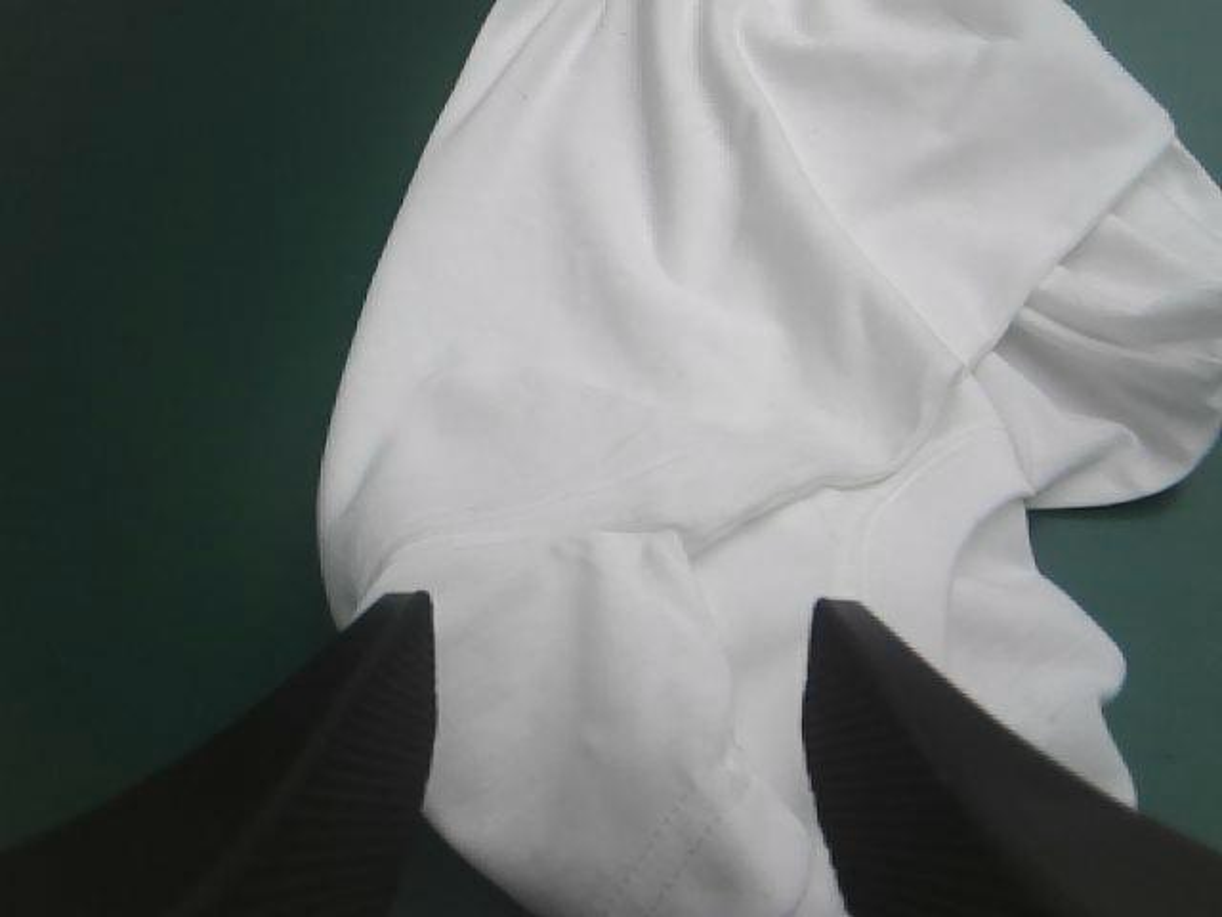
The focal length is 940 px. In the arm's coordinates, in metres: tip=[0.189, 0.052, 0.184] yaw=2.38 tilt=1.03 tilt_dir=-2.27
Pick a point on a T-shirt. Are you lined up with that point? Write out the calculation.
T-shirt: at (766, 295)
Spot straight below the gripper: (654, 865)
Offset right in the image ~ 0.038 m
Offset up in the image ~ 0.165 m
Image right, in the arm's axes = (cos(yaw), sin(yaw)) = (cos(2.38), sin(2.38)) = (-0.724, 0.690)
Image up, in the arm's axes = (-sin(yaw), cos(yaw)) = (-0.690, -0.724)
Move = offset right * image right + offset up * image up = 0.038 * (-0.724, 0.690) + 0.165 * (-0.690, -0.724) = (-0.141, -0.093) m
New position = tip + move = (0.189, 0.052) + (-0.141, -0.093) = (0.048, -0.041) m
Length of the move = sqrt((-0.141)**2 + (-0.093)**2) = 0.169 m
Lined up (within 0.02 m)? 0.169 >= 0.02, so no
